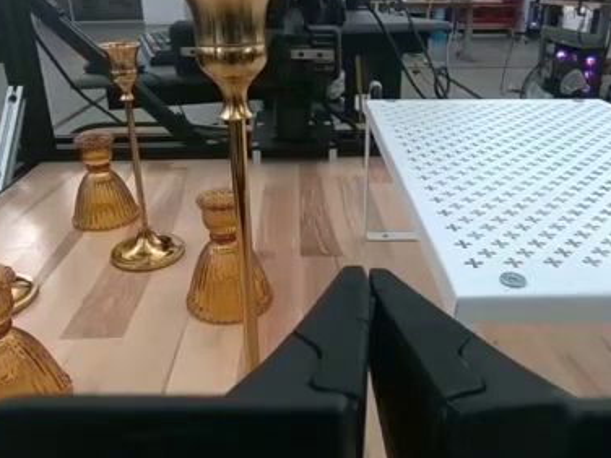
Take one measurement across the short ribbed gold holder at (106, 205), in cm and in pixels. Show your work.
Actual size ≈ 9.9 cm
Opposite edges: (106, 133), (106, 229)
Apparent size = 229 - 133 = 96 px
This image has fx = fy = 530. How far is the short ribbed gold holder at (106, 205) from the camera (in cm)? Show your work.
Depth = focal length · actual size / apparent size = 530 · 9.9 / 96 = 54.7 cm
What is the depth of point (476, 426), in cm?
5.1
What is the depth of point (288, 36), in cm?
54.1
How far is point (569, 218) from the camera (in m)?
0.249
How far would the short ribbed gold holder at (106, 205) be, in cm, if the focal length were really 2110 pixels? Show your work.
Depth = focal length · actual size / apparent size = 2110 · 9.9 / 96 = 217.6 cm
